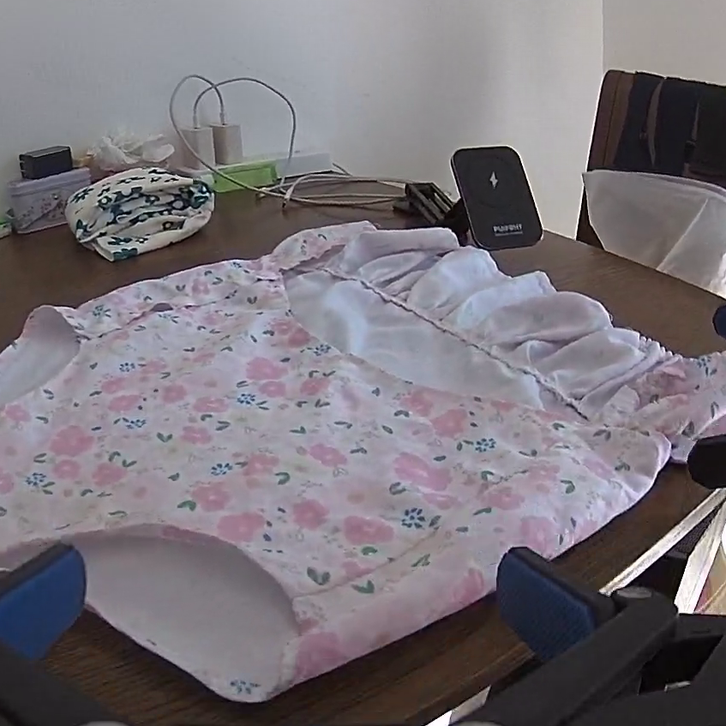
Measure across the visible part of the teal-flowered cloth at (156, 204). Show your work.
True size ~ 14.7 cm
Edge pixels: (72, 231), (211, 188)
Size in the image = sqrt((211 - 72)**2 + (231 - 188)**2) = 145 px
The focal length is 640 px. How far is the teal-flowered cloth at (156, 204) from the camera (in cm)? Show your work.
Depth = focal length * true size / size in the image = 640 * 14.7 / 145 = 64.9 cm
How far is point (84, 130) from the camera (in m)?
0.775
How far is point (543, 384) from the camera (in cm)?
31.8
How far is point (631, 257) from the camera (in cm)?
80.5
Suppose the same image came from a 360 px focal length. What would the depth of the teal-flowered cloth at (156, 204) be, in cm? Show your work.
Depth = focal length * true size / size in the image = 360 * 14.7 / 145 = 36.5 cm
